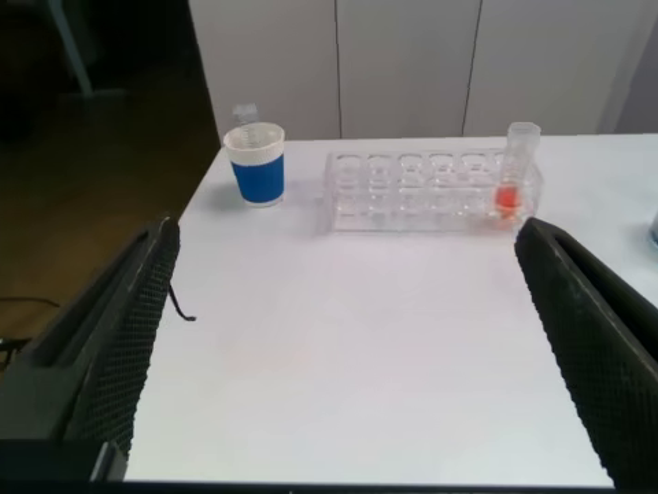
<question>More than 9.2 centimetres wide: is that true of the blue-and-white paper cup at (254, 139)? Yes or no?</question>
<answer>No</answer>
